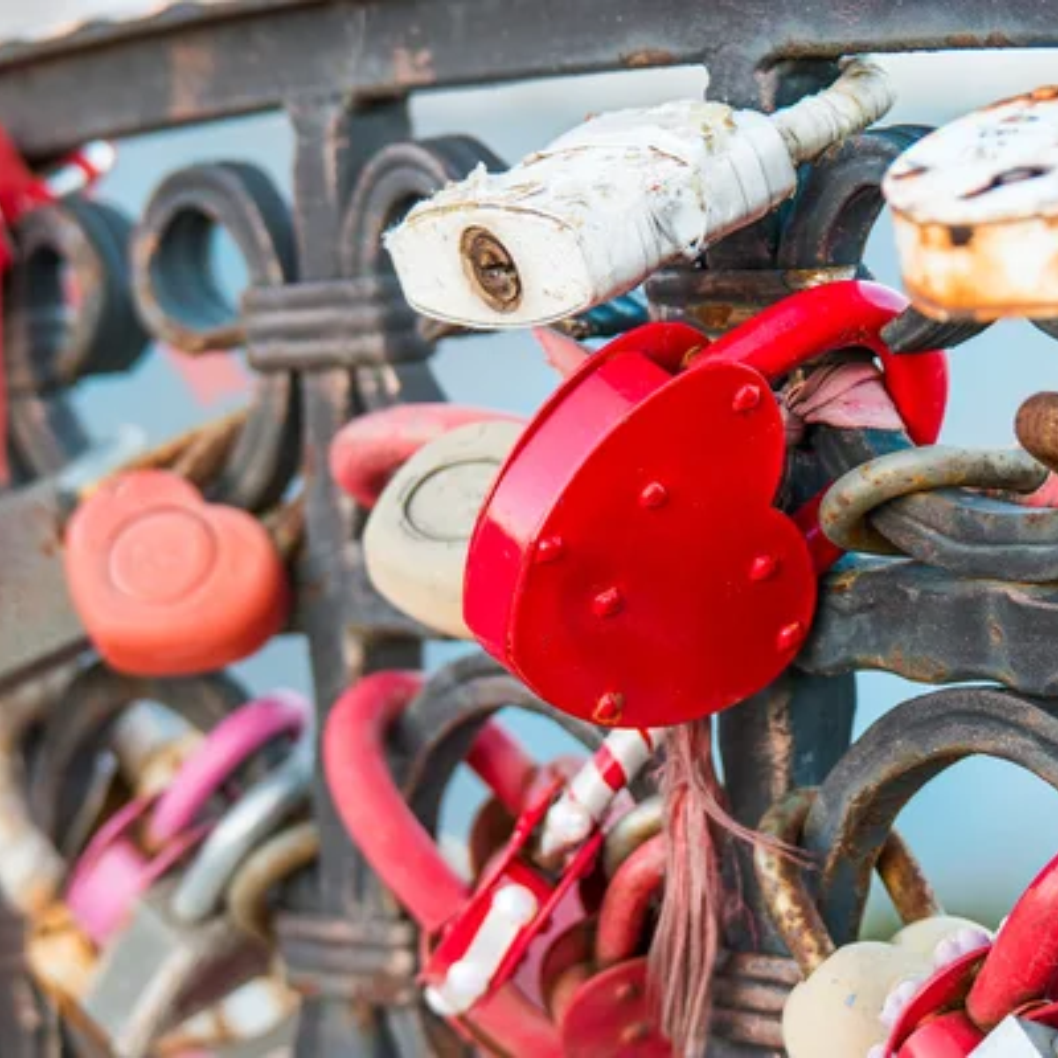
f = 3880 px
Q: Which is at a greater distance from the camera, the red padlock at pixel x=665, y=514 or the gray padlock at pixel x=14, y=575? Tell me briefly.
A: The farther one is the gray padlock.
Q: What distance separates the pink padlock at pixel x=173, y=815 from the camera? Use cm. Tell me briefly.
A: Close to 79.1 cm.
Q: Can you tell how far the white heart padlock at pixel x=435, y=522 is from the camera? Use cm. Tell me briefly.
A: About 70.0 cm from the camera.
